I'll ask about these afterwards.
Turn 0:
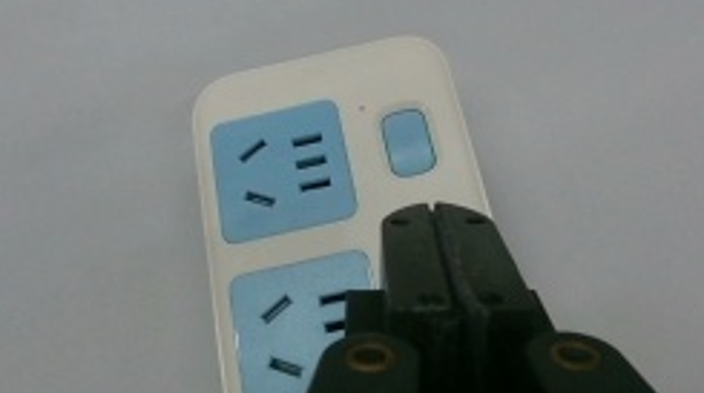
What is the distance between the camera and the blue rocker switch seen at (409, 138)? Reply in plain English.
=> The z-distance from the camera to the blue rocker switch seen at (409, 138) is 16.0 cm.
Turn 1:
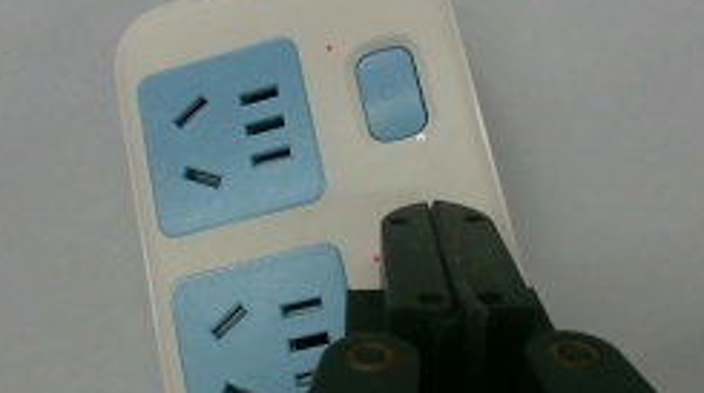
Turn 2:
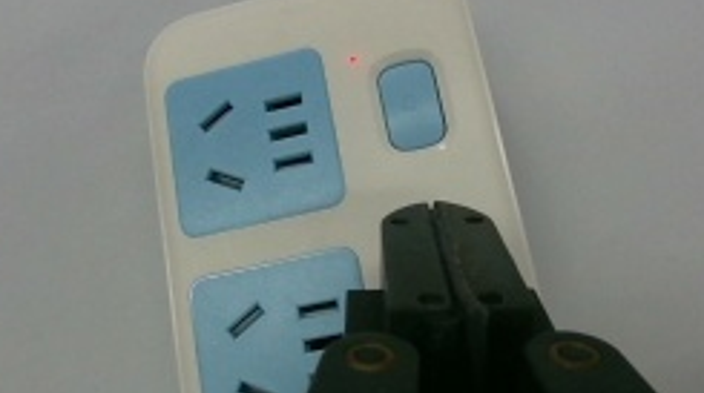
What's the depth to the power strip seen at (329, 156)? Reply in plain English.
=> The picture puts the power strip seen at (329, 156) at a depth of 12.4 cm.
